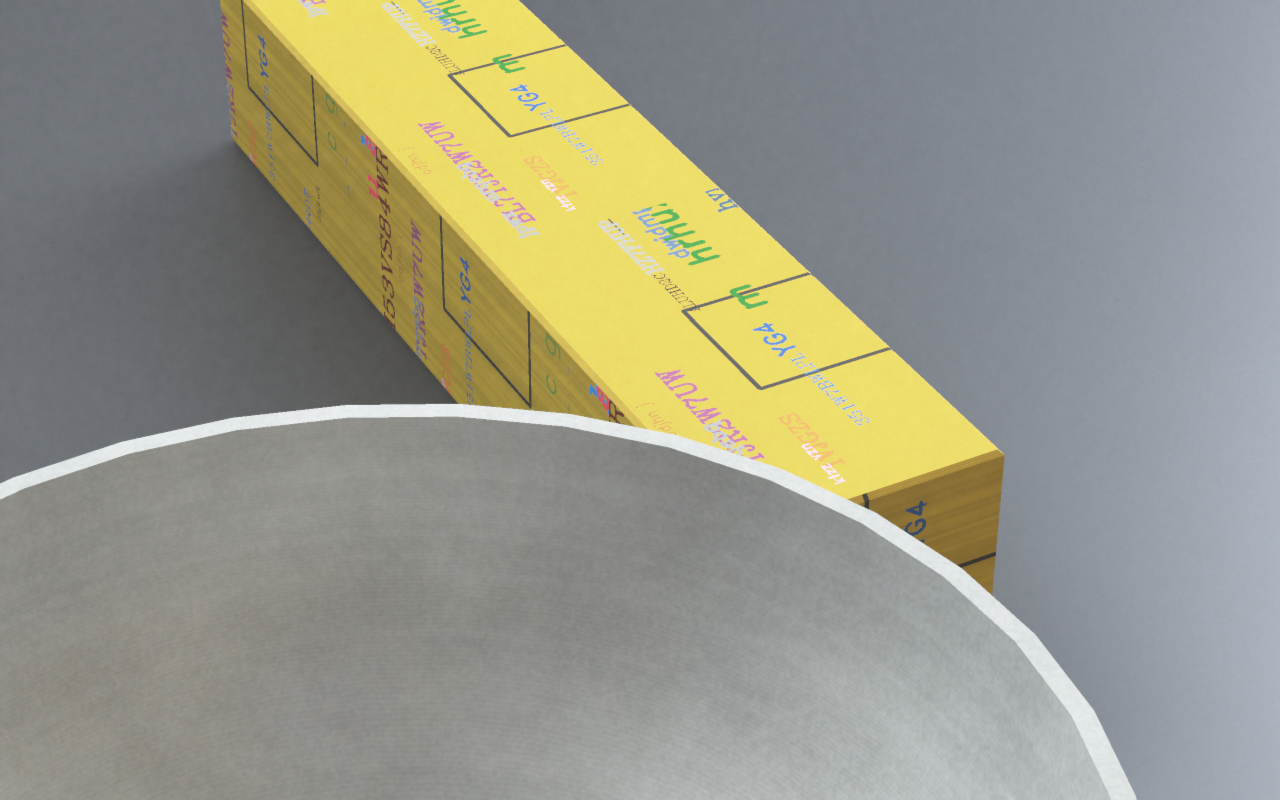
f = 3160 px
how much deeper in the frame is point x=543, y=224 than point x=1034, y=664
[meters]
Approx. 0.126 m.
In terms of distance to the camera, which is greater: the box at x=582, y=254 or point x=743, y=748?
The box at x=582, y=254.
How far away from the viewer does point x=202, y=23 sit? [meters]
Approx. 0.650 m.
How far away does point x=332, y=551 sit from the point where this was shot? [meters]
Approx. 0.440 m.
